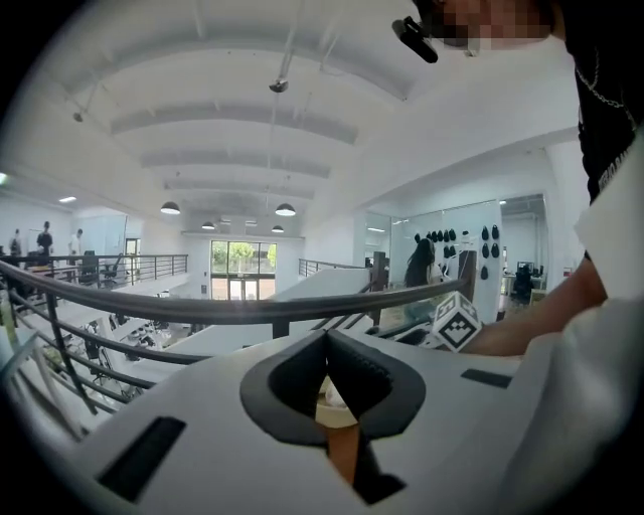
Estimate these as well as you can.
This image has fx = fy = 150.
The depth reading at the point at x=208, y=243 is 5.69 m.
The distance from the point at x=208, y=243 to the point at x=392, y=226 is 7.10 m.
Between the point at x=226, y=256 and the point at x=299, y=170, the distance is 4.79 m.
